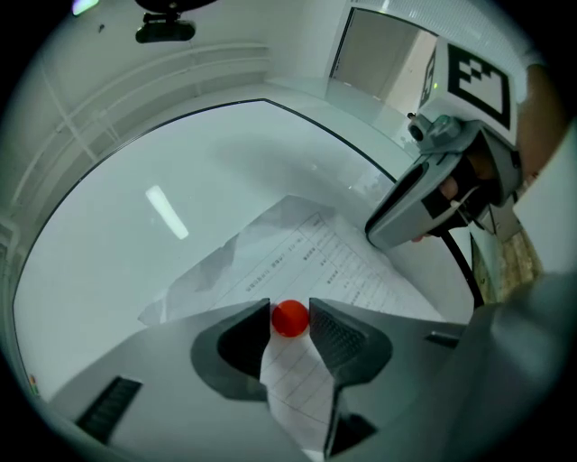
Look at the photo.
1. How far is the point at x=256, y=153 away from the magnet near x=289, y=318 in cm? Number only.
21.3
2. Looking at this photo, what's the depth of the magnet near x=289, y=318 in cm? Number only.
9.6
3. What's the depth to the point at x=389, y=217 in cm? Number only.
10.4
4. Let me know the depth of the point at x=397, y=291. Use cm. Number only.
13.2
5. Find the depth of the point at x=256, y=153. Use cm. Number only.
18.7
